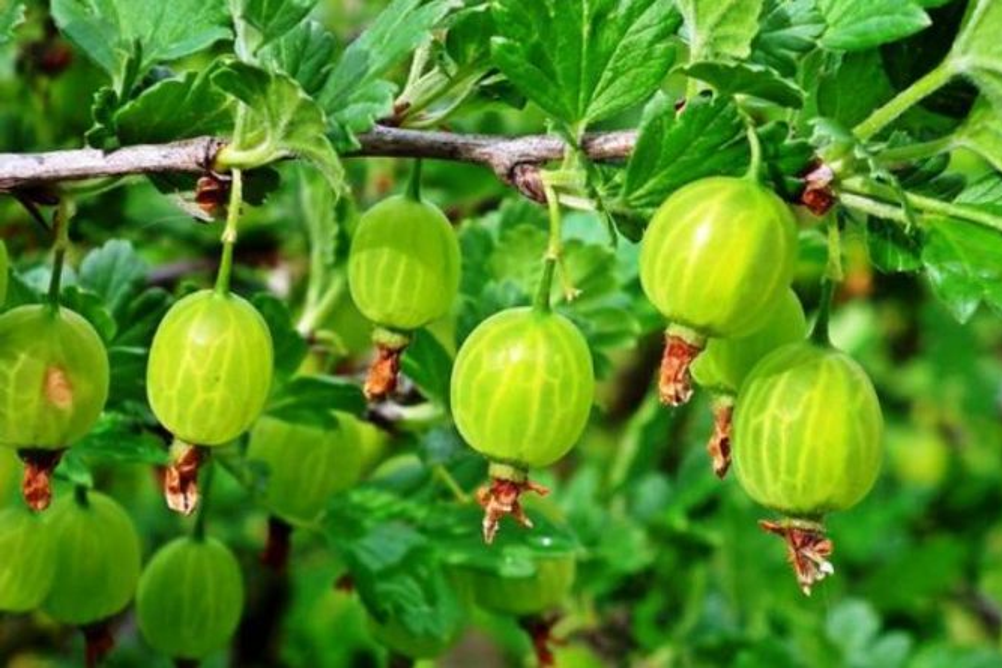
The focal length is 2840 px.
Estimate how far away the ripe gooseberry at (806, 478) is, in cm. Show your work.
Edges: (809, 340), (809, 594)
Real size ≈ 2.9 cm
Apparent size = 594 - 340 = 254 px
Distance from the camera = focal length × real size / apparent size = 2840 × 2.9 / 254 = 32.4 cm
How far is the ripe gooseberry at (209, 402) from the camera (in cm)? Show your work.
Edges: (190, 293), (189, 514)
Real size ≈ 2.6 cm
Apparent size = √((190 - 189)² + (514 - 293)²) = 221 px
Distance from the camera = focal length × real size / apparent size = 2840 × 2.6 / 221 = 33.4 cm
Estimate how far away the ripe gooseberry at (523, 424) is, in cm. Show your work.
Edges: (527, 305), (527, 526)
Real size ≈ 2.5 cm
Apparent size = 526 - 305 = 221 px
Distance from the camera = focal length × real size / apparent size = 2840 × 2.5 / 221 = 32.1 cm
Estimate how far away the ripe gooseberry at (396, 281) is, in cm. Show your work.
Edges: (420, 162), (371, 401)
Real size ≈ 2.9 cm
Apparent size = √((420 - 371)² + (401 - 162)²) = 244 px
Distance from the camera = focal length × real size / apparent size = 2840 × 2.9 / 244 = 33.8 cm
